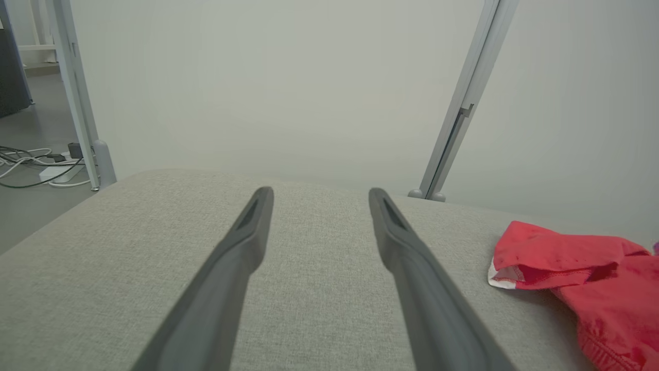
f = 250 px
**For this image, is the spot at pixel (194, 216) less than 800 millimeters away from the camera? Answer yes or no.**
Yes.

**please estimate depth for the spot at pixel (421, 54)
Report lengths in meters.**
I'd say 0.581 meters.

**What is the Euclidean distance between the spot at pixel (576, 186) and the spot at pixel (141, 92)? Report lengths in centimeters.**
Looks like 125.6 centimeters.

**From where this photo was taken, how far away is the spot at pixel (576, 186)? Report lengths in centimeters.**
70.2 centimeters.

